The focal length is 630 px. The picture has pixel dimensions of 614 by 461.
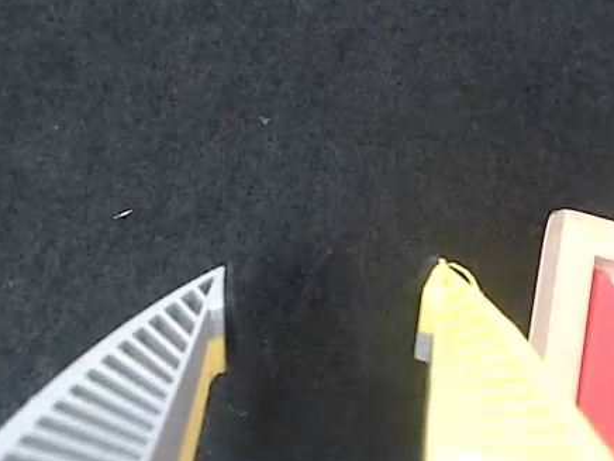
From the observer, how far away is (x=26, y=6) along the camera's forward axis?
15.5 cm

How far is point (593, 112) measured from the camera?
177mm

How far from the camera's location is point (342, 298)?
0.513 ft

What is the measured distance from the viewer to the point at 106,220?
0.15 metres

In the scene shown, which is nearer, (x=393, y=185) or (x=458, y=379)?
(x=458, y=379)

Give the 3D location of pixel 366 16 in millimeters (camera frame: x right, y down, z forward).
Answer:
(16, -58, 171)

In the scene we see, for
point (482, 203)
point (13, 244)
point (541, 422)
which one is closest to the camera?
point (541, 422)

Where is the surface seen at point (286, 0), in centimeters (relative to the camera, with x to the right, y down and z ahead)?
(-0.5, -6.1, 16.8)

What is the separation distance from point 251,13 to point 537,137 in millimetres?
83

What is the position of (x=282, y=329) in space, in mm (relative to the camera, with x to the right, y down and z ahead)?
(-6, 23, 153)

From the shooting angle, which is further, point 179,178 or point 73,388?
point 179,178

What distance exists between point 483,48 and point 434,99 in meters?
0.02

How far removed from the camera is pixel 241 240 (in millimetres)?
154

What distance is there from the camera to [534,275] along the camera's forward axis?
0.17 m

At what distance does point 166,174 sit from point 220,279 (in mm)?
40

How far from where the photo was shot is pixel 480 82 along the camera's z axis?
173 mm

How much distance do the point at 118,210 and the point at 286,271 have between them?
0.141 feet

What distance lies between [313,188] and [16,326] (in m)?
0.08

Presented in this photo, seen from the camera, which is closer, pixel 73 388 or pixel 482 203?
pixel 73 388

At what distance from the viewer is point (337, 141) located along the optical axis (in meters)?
0.16

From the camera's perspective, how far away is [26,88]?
15.2 centimetres

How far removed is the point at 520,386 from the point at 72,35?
130mm

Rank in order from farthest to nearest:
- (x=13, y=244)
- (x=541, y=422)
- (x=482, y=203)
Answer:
(x=482, y=203), (x=13, y=244), (x=541, y=422)
